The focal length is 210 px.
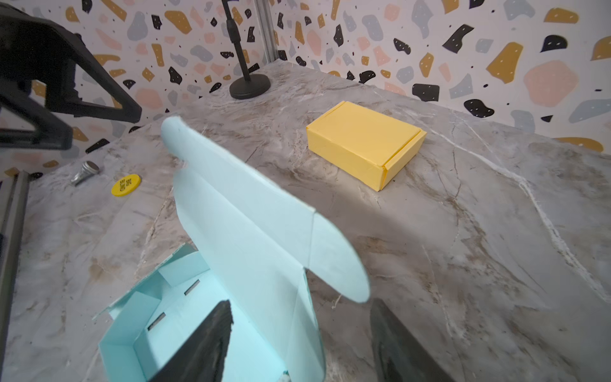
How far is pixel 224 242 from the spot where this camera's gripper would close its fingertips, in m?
0.098

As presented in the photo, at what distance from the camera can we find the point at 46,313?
10.50 inches

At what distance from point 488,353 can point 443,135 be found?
0.968 feet

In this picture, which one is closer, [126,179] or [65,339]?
[65,339]

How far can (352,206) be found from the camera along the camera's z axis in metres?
0.300

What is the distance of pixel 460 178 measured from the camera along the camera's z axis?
0.996 ft

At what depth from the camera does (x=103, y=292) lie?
0.896 ft

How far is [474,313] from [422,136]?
8.29 inches

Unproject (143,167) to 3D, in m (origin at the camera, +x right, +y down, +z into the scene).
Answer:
(-0.319, -0.040, 0.438)

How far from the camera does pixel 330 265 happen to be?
0.097 m

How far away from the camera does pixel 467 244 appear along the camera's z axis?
0.243m

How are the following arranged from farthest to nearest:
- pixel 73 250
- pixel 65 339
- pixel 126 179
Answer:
pixel 126 179
pixel 73 250
pixel 65 339

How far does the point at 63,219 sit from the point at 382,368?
20.93 inches

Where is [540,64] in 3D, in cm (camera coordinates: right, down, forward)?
(35.5, -17.1, 31.8)

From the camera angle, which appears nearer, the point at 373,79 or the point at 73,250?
the point at 73,250

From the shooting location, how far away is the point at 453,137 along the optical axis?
35.7 cm

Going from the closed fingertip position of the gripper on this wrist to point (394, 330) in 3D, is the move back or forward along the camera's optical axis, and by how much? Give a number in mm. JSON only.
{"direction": "back", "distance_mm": 21}

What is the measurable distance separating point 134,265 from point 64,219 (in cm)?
20.9

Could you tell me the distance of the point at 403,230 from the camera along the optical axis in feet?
0.871

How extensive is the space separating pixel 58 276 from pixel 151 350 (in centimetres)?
20.5

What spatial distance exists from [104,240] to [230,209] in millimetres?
313

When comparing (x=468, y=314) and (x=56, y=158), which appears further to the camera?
(x=56, y=158)

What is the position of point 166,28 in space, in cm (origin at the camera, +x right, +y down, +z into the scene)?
(-34.8, -38.8, 55.8)

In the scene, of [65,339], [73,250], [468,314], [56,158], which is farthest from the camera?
[56,158]

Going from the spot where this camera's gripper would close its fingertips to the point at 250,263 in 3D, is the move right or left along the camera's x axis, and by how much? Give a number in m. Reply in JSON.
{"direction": "left", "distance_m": 0.034}

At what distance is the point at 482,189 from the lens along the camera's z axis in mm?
286

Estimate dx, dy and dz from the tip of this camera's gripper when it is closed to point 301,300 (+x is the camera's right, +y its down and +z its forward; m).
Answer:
(0.002, 0.006, 0.021)
